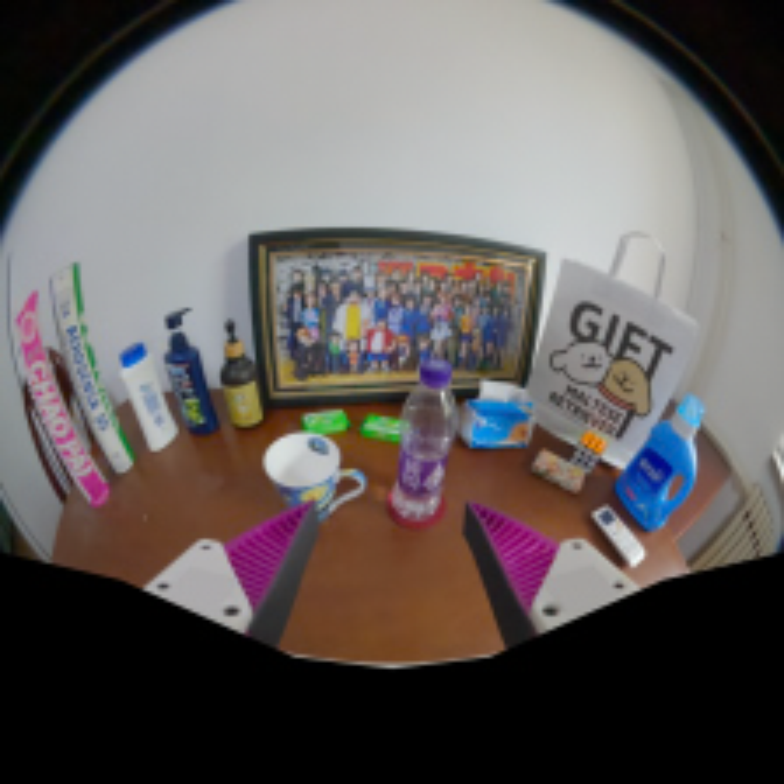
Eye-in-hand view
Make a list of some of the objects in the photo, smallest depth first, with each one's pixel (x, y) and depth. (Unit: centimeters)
- plastic bottle with purple cap: [428, 414], 29.9 cm
- white remote control: [617, 533], 34.9 cm
- white bottle with blue cap: [138, 376], 37.4 cm
- white blue mug: [306, 467], 39.5 cm
- dark blue pump bottle: [183, 365], 42.0 cm
- white gift bag: [610, 355], 45.1 cm
- yellow black pump bottle: [239, 379], 47.5 cm
- blue tissue pack: [491, 421], 52.7 cm
- green small packet: [386, 428], 53.7 cm
- green small packet: [330, 421], 54.5 cm
- framed group photo: [355, 313], 56.0 cm

